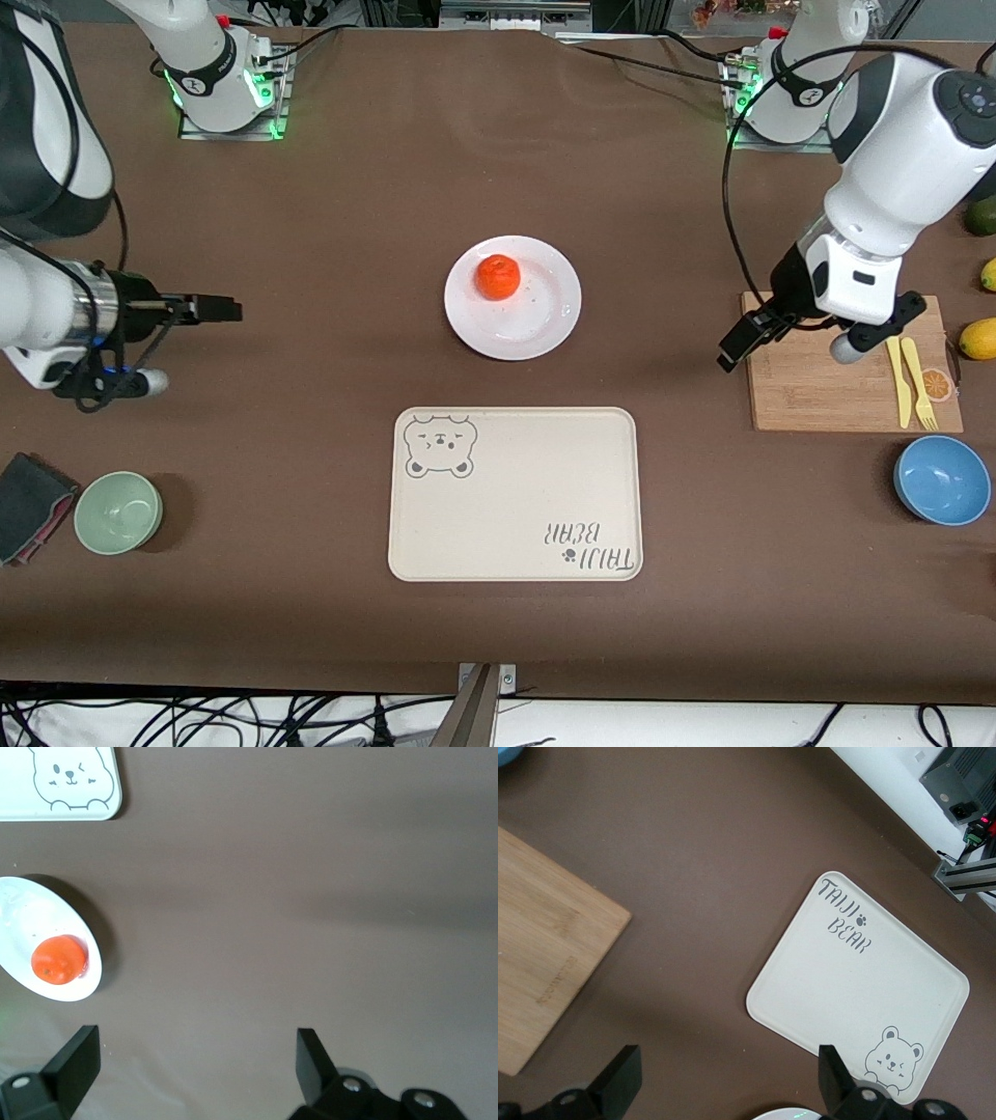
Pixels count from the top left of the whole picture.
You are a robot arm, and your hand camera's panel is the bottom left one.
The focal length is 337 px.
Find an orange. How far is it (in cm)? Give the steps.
Pixel: (58, 959)
Edges: (31, 959), (87, 959)
Apparent span = 87 - 31 = 56 px
Actual span ≈ 8.1 cm
Distance from the camera = focal length · actual span / apparent span = 337 · 8.1 / 56 = 48.7 cm
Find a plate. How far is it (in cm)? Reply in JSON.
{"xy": [9, 917], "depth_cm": 54.0}
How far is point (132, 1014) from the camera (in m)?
0.581
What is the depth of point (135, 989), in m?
0.549
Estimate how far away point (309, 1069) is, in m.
0.125
